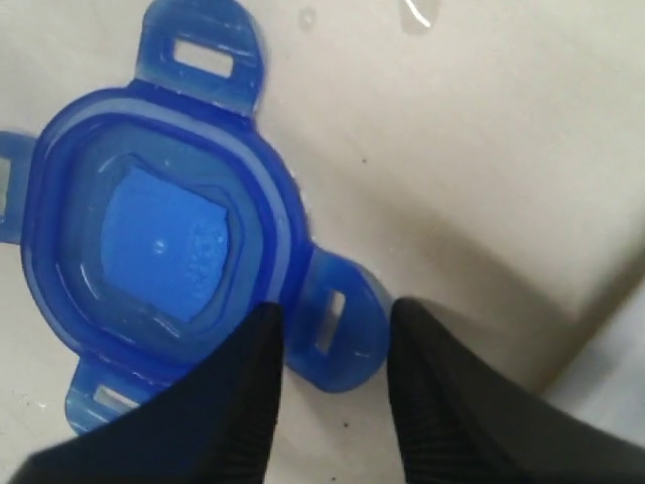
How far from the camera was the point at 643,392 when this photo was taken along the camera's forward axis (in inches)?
4.21

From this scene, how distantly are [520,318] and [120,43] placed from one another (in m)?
0.117

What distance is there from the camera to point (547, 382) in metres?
0.112

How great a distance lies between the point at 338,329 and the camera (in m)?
0.124

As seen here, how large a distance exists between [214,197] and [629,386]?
10.3 cm

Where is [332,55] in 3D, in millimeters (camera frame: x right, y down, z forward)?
(2, -37, 113)

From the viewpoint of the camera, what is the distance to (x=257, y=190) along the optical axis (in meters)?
0.122

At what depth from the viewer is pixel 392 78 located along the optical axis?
0.110 m

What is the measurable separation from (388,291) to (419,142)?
0.119 feet

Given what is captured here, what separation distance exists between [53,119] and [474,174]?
0.361 feet

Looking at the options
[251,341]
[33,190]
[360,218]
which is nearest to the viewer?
[251,341]

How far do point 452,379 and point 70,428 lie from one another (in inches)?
5.18

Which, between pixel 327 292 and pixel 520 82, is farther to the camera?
pixel 327 292

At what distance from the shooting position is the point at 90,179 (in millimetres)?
135

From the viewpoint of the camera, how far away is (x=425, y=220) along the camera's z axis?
11.4 cm

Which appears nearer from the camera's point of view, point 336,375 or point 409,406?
point 409,406

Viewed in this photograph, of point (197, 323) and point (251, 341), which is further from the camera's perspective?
point (197, 323)

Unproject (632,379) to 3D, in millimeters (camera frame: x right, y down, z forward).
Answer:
(66, 34, 107)

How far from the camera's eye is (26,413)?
0.530ft

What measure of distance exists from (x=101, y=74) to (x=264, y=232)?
0.059m

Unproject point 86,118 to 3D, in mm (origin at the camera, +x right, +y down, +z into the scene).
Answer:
(-62, -27, 131)

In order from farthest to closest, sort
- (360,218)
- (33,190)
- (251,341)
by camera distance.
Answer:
(33,190) > (360,218) > (251,341)

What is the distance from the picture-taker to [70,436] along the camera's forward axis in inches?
6.20
